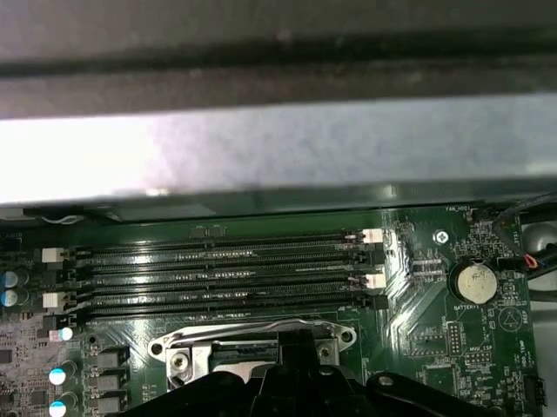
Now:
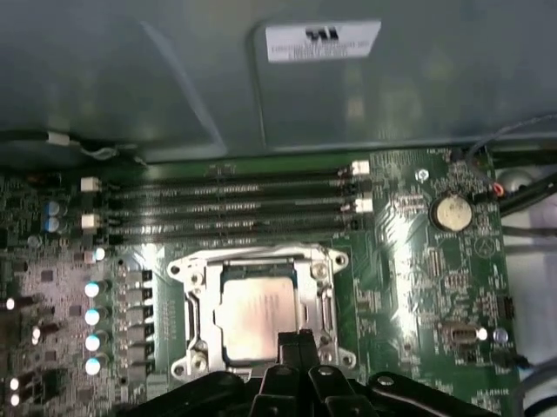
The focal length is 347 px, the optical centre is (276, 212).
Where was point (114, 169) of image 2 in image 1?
[84, 230]
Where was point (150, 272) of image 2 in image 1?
[127, 351]
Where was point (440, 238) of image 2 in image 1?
[460, 309]
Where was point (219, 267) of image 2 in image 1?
[207, 347]
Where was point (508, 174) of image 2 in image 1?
[534, 229]
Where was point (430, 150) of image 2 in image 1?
[449, 208]
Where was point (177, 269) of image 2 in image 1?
[159, 349]
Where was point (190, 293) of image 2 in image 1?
[173, 378]
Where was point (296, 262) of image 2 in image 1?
hidden
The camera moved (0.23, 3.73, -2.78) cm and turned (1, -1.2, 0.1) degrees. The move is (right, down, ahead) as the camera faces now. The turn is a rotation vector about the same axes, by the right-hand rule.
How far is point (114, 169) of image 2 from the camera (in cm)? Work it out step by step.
In image 1: (84, 230)
Lens distortion: small
Without the rotation = (84, 230) rotated by (-1, 1.2, -0.1) degrees = (93, 236)
Parallax in y = 236 − 169 = 67 px
Pixels from centre = 236 − 212 = 24 px
Depth = (focal length × move down − pixels from centre × move ahead) / parallax = (347 × 3.73 − 24 × (-2.78)) / 67 = (1294.31 − (-66.72)) / 67 = 1361.03 / 67 = 20.3 cm
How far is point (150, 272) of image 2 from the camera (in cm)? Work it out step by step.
In image 1: (127, 351)
Lens distortion: small
Without the rotation = (127, 351) rotated by (-1, 1.2, -0.1) degrees = (135, 357)
Parallax in y = 357 − 272 = 85 px
Pixels from centre = 357 − 212 = 145 px
Depth = (focal length × move down − pixels from centre × move ahead) / parallax = (347 × 3.73 − 145 × (-2.78)) / 85 = (1294.31 − (-403.1)) / 85 = 1697.41 / 85 = 20.0 cm
